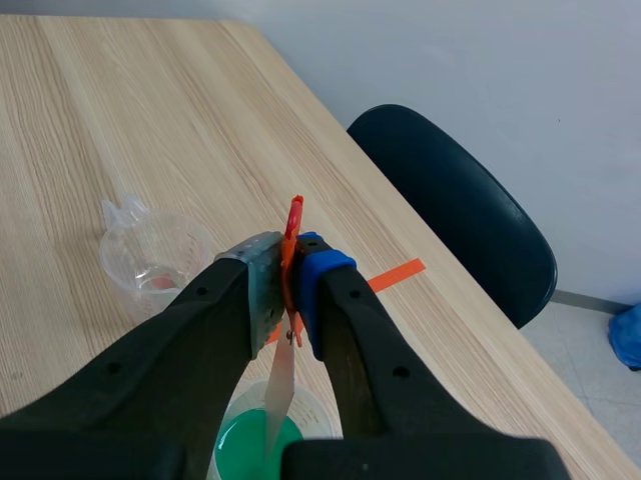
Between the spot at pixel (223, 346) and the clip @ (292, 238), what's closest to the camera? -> The spot at pixel (223, 346)
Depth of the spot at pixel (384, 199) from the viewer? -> 61.3 centimetres
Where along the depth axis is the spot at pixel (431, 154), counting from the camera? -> 64.3 centimetres
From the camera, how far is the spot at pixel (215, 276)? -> 9.6 centimetres
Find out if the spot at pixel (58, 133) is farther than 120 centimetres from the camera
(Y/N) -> N
